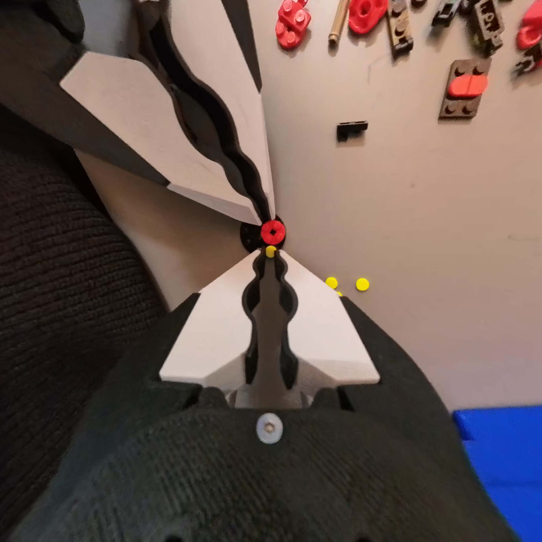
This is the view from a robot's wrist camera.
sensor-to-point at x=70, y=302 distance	15 centimetres
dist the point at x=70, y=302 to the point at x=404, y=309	22 centimetres
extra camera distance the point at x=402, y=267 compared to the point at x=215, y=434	10 centimetres
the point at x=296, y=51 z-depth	13 centimetres
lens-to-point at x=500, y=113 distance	12 centimetres
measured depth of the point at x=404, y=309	15 centimetres
